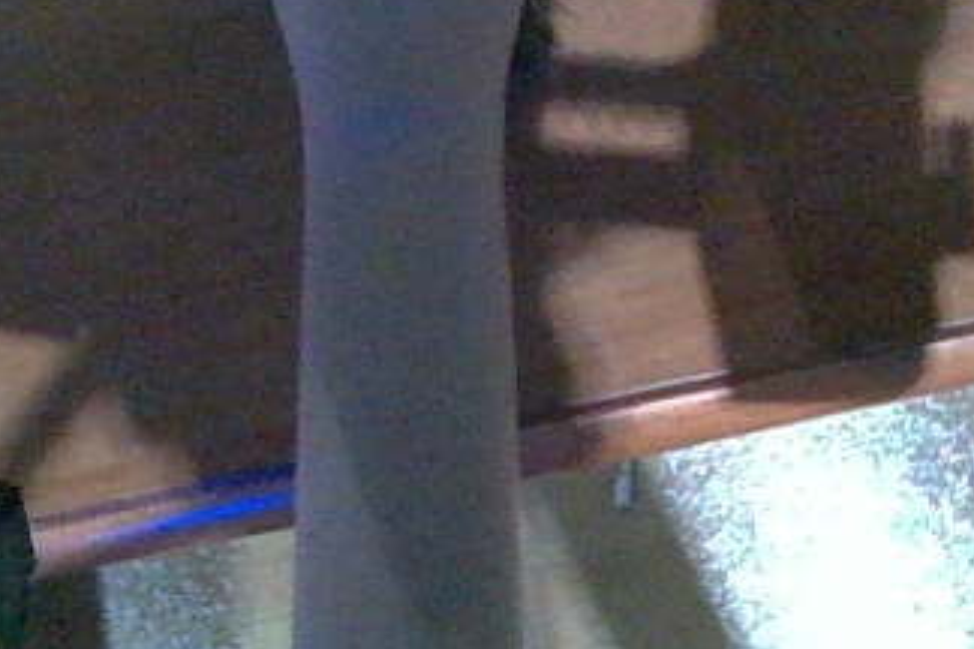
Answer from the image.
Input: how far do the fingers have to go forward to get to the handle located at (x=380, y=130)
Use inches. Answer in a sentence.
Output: Only counting the approach direction, the handle located at (x=380, y=130) is forward of the fingertip plane by 2.1 in.
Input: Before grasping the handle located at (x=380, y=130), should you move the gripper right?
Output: No
